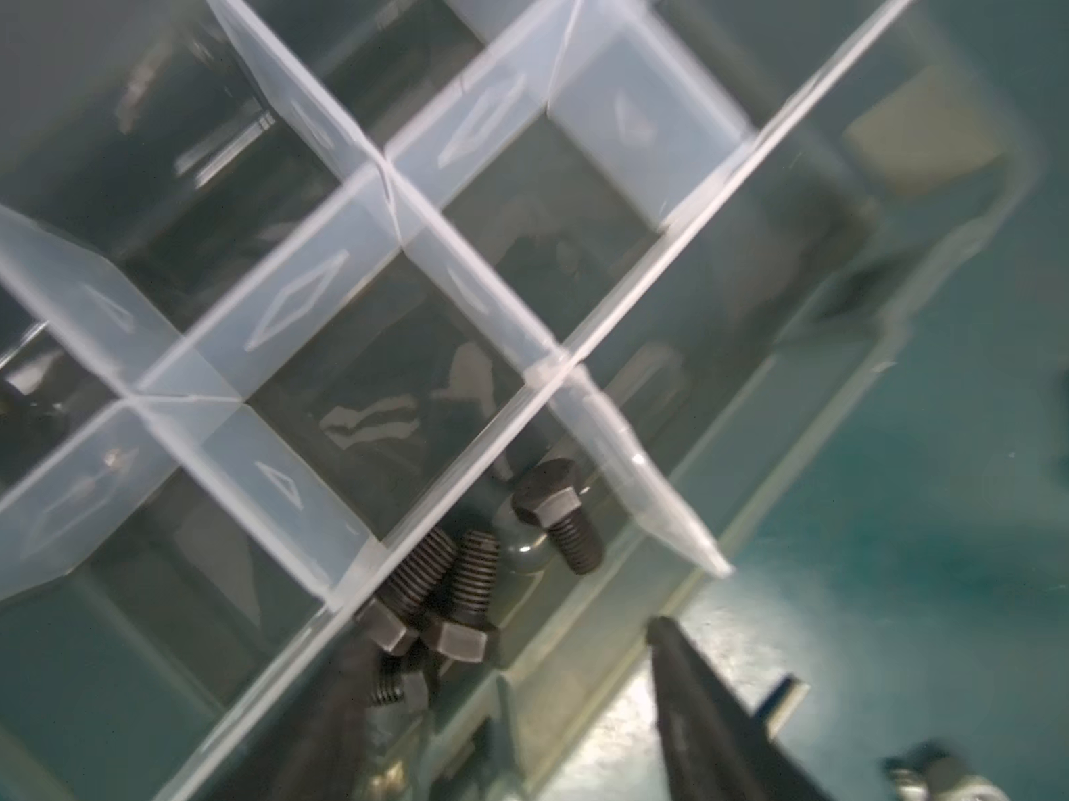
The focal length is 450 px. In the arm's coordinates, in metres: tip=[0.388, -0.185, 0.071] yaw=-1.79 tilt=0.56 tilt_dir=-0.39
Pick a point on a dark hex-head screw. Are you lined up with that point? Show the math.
Dark hex-head screw: pixel (546, 497)
Where the gripper would land: (490, 580)
Gap right in the picture ≈ 0.016 m
Gap up in the picture ≈ 0.026 m
Picture right, in the arm's axes = (cos(yaw), sin(yaw)) = (cos(-1.79), sin(-1.79)) = (-0.217, -0.976)
Picture up, in the arm's axes = (-sin(yaw), cos(yaw)) = (0.976, -0.217)
Move = gap right * picture right + gap up * picture up = 0.016 * (-0.217, -0.976) + 0.026 * (0.976, -0.217) = (0.022, -0.021) m
Target = tip + move = (0.388, -0.185) + (0.022, -0.021) = (0.410, -0.206) m
Distance to move = sqrt(0.022^2 + (-0.021)^2) = 0.030 m
Lined up (within 0.02 m)? 0.030 >= 0.02, so no
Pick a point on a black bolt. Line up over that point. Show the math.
Black bolt: pixel (424, 567)
Where the gripper would land: (490, 580)
Gap right in the picture ≈ -0.021 m
Gap up in the picture ≈ 0.005 m
Picture right, in the arm's axes = (cos(yaw), sin(yaw)) = (cos(-1.79), sin(-1.79)) = (-0.217, -0.976)
Picture up, in the arm's axes = (-sin(yaw), cos(yaw)) = (0.976, -0.217)
Move = gap right * picture right + gap up * picture up = -0.021 * (-0.217, -0.976) + 0.005 * (0.976, -0.217) = (0.009, 0.019) m
Target = tip + move = (0.388, -0.185) + (0.009, 0.019) = (0.397, -0.166) m
Distance to move = sqrt(0.009^2 + 0.019^2) = 0.021 m
Lined up to begin with (within 0.02 m)? 0.021 >= 0.02, so no
